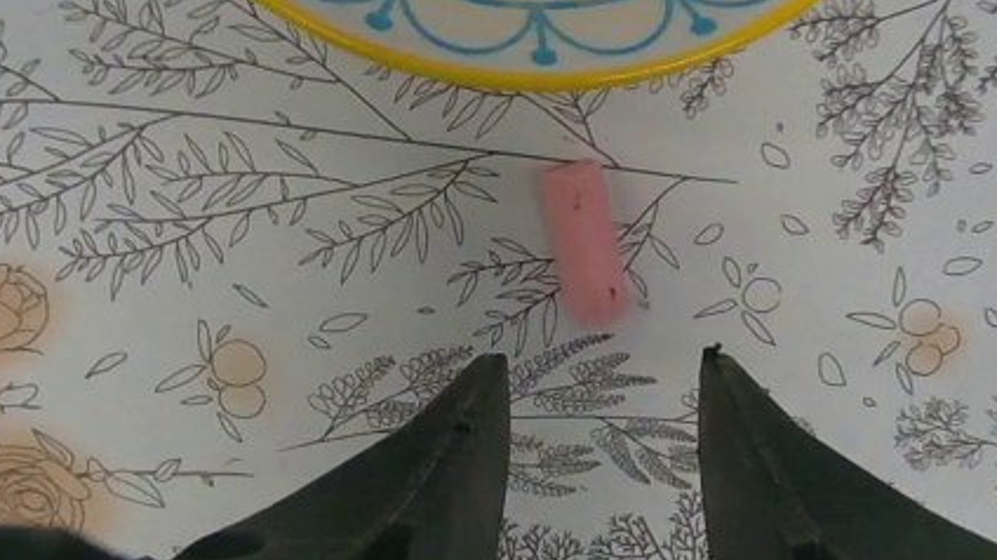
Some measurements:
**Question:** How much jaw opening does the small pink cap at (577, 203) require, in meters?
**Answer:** 0.012 meters

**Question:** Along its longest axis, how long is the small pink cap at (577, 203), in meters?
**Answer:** 0.033 meters

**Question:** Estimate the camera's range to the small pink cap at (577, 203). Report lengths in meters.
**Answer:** 0.180 meters

